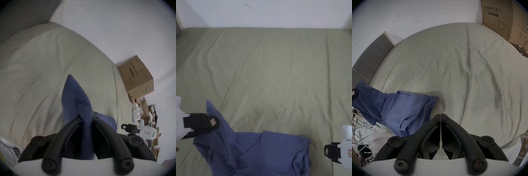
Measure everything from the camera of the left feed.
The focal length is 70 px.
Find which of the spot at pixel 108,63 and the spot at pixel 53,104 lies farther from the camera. the spot at pixel 108,63
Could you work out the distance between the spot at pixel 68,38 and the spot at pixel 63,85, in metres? 0.543 m
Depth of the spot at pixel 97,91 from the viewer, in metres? 0.429 m
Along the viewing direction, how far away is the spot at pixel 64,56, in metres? 0.372 m
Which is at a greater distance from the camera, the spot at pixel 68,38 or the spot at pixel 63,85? the spot at pixel 68,38
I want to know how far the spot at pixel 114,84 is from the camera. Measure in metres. 0.677 m
